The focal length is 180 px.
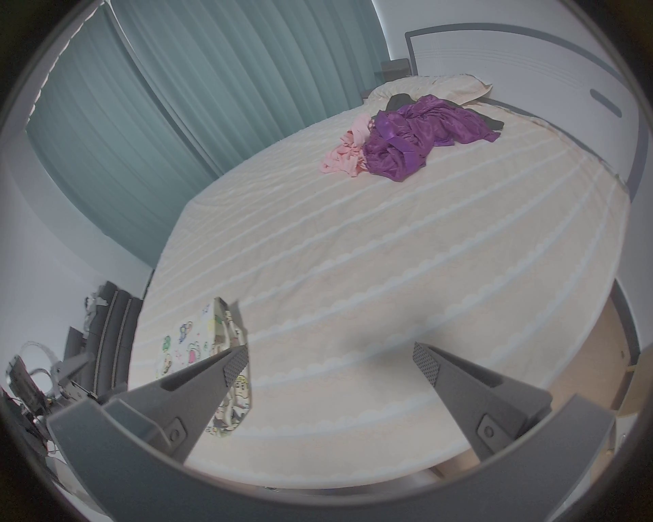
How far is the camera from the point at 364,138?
42.9cm

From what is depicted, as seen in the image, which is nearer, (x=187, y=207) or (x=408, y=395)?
(x=408, y=395)

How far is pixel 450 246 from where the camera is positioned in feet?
0.79

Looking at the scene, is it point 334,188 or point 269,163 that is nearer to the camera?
point 334,188

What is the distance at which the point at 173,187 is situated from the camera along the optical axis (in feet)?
4.05

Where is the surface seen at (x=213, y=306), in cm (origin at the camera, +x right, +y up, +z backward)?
(-20.4, -8.1, -28.0)

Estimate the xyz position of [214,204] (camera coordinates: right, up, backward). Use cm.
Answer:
(-55.5, 28.7, -76.0)

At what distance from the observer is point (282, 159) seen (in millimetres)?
726

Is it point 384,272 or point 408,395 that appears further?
point 384,272

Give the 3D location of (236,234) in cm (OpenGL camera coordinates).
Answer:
(-26.9, 8.3, -49.3)

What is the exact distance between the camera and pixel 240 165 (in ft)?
3.32

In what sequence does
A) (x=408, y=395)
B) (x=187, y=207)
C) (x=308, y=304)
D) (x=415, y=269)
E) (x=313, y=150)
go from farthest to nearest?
(x=187, y=207) > (x=313, y=150) > (x=308, y=304) > (x=415, y=269) > (x=408, y=395)

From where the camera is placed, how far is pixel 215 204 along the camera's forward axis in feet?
2.44

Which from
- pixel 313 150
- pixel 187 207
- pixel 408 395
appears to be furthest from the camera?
pixel 187 207

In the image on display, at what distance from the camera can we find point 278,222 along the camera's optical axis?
43.8 centimetres

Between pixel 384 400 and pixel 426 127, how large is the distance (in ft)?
1.99

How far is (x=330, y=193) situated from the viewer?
0.42 m

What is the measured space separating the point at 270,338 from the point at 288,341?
0.04 m

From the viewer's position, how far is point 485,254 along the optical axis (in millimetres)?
211

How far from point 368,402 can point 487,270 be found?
24.1cm

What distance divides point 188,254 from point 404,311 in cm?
73.4

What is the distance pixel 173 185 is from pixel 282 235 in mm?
1666

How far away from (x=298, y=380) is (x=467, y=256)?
307 mm
